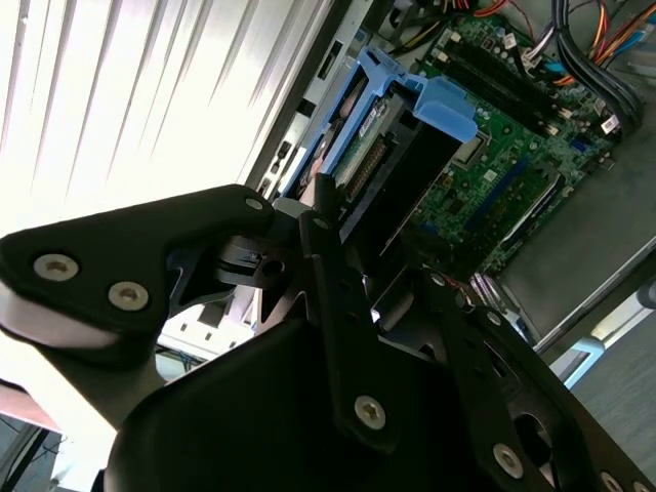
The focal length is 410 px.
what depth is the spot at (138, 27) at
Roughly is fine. 41 centimeters.
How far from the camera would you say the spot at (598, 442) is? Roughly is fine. 9 centimeters.
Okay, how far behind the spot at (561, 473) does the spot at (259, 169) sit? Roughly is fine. 23 centimeters.
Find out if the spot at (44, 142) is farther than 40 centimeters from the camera Yep.
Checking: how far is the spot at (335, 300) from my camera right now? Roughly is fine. 9 centimeters.
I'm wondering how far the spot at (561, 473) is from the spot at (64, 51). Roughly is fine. 53 centimeters.
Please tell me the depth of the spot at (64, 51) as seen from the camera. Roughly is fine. 42 centimeters.
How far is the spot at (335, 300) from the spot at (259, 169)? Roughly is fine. 24 centimeters.
